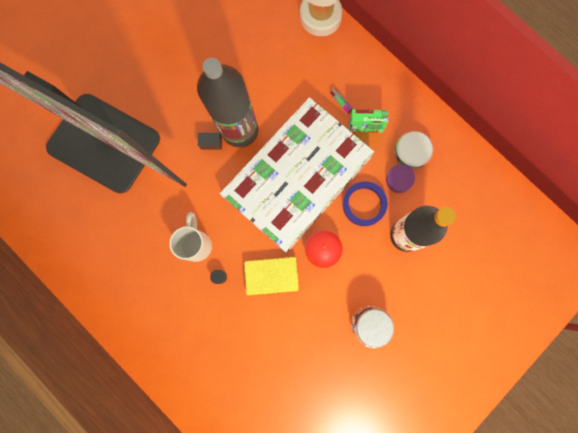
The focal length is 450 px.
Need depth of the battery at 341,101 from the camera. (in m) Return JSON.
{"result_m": 1.043}
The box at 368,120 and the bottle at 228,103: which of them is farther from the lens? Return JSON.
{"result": "box"}
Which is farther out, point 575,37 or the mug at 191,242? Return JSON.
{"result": "point 575,37"}
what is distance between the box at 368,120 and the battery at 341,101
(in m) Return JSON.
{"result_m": 0.105}
